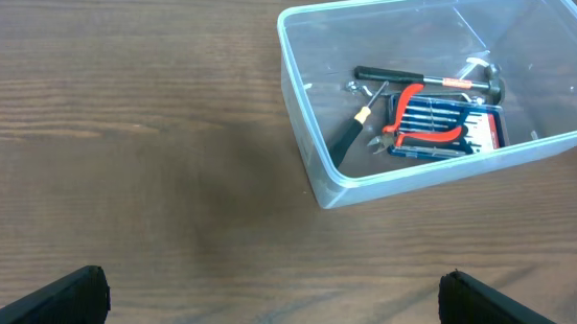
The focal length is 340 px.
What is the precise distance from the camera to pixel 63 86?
1.228ft

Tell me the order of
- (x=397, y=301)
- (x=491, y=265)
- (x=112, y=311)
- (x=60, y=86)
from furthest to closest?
(x=60, y=86) → (x=491, y=265) → (x=397, y=301) → (x=112, y=311)

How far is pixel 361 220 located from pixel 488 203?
0.468ft

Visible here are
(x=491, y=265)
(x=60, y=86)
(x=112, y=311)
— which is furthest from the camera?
(x=60, y=86)

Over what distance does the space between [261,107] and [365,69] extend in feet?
0.433

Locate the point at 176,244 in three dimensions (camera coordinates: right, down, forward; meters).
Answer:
(-0.106, 0.077, 0.314)

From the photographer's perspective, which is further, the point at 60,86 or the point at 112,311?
the point at 60,86

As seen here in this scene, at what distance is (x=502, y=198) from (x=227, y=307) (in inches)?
12.10

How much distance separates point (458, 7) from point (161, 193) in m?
0.367

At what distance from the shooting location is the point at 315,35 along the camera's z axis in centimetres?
35.1

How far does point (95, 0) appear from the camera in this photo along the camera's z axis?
0.434 meters

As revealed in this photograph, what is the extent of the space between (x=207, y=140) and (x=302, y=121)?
115 mm

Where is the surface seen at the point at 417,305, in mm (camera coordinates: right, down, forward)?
(119, 133, 314)

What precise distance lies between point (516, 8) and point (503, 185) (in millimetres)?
200

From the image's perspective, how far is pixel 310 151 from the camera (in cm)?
30.6

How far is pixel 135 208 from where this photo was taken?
1.064ft

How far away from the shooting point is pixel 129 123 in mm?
363

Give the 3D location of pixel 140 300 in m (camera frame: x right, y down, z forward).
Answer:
(-0.130, 0.122, 0.290)

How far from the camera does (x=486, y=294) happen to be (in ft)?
0.255

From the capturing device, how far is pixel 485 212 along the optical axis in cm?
36.2

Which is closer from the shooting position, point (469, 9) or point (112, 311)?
point (112, 311)

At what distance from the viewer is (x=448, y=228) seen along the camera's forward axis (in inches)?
13.78

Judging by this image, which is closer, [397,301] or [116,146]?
[397,301]
